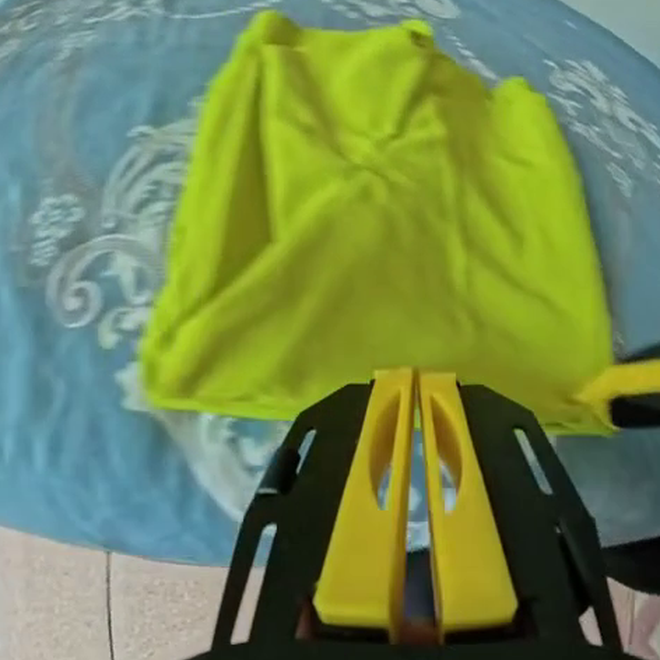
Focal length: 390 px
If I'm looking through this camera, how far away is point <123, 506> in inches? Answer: Close to 8.8 in.
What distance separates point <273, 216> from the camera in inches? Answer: 11.1 in.
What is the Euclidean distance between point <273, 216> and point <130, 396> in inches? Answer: Straight line: 6.1 in.
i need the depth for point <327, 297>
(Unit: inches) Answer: Roughly 10.0 in from the viewpoint.
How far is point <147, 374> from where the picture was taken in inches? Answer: The depth is 8.9 in.
